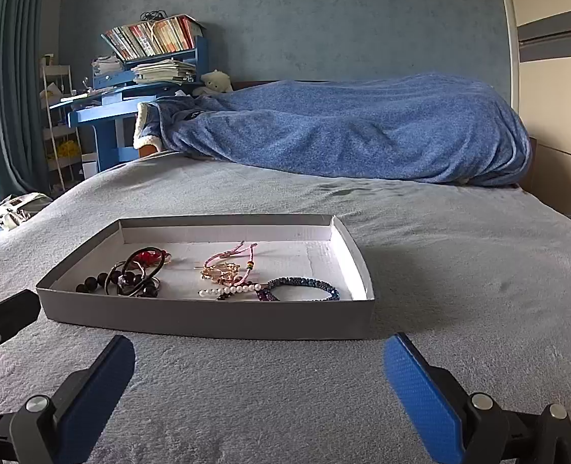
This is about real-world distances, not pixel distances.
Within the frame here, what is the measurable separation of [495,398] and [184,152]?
1072 mm

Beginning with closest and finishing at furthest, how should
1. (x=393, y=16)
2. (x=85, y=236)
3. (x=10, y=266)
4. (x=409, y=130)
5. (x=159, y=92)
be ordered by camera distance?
(x=10, y=266)
(x=85, y=236)
(x=409, y=130)
(x=159, y=92)
(x=393, y=16)

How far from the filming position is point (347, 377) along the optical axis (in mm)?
192

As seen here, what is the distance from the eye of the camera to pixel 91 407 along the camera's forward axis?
65mm

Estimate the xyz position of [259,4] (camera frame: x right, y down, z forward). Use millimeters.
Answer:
(-117, -1357, 1484)

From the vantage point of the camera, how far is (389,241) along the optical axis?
42.0cm

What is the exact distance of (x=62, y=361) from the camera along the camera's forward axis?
18.0 cm

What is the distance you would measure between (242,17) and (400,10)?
0.931 metres

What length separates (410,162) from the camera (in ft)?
2.882

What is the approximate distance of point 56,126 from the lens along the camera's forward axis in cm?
166.6

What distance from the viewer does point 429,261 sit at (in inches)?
14.30

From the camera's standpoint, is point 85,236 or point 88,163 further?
point 88,163

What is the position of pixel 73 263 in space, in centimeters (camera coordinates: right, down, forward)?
(-22.8, 3.0, 27.8)

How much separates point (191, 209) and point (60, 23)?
2.449 m

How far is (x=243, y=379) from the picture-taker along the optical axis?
188 mm

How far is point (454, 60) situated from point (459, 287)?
70.70 inches

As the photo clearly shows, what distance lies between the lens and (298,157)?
37.80 inches

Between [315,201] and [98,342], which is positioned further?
[315,201]

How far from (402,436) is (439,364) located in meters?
0.074

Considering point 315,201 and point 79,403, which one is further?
point 315,201

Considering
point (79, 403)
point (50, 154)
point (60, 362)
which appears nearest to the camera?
point (79, 403)

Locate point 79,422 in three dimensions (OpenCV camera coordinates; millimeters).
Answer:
(-53, 49, 57)

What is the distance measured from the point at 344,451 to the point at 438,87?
4.000 ft
